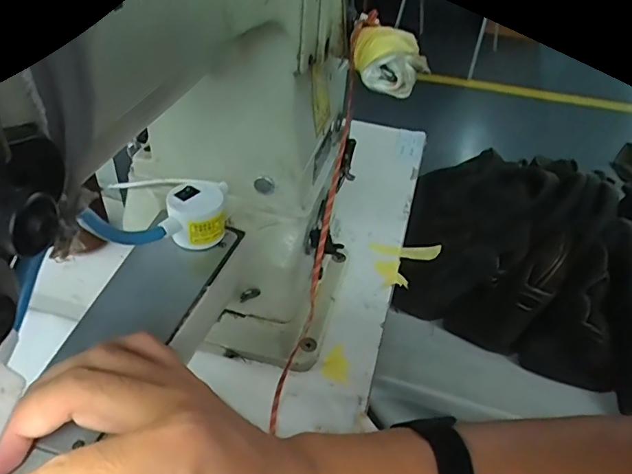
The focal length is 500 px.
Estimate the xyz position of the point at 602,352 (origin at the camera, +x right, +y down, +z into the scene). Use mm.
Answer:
(339, 137, 588)

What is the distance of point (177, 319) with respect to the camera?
0.951 ft

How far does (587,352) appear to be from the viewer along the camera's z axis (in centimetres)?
60.3

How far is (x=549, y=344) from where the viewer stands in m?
0.628

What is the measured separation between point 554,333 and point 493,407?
0.141m

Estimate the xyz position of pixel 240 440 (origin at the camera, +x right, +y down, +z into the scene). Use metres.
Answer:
(-0.034, 0.092, 0.224)

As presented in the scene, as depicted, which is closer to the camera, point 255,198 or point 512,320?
point 255,198

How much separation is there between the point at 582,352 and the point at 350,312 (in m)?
0.318

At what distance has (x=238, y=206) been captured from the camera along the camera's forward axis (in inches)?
14.47

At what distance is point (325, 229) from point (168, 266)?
11.4 cm

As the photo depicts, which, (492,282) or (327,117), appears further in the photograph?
(492,282)

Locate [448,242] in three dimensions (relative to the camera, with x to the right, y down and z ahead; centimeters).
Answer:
(17.6, 0.7, 66.0)

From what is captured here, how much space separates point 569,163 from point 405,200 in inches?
9.63

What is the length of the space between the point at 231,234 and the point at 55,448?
0.163 meters

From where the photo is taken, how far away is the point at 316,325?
0.467 m

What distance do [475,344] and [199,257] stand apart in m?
0.520

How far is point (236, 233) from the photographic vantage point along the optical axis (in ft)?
1.138

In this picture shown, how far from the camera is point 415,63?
0.936 ft

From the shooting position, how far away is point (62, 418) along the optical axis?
209 mm

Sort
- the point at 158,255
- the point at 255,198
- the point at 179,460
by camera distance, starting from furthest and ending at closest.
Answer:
the point at 255,198, the point at 158,255, the point at 179,460

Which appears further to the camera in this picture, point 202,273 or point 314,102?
point 314,102

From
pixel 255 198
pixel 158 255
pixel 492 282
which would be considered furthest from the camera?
pixel 492 282

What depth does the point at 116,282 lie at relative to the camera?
304 mm
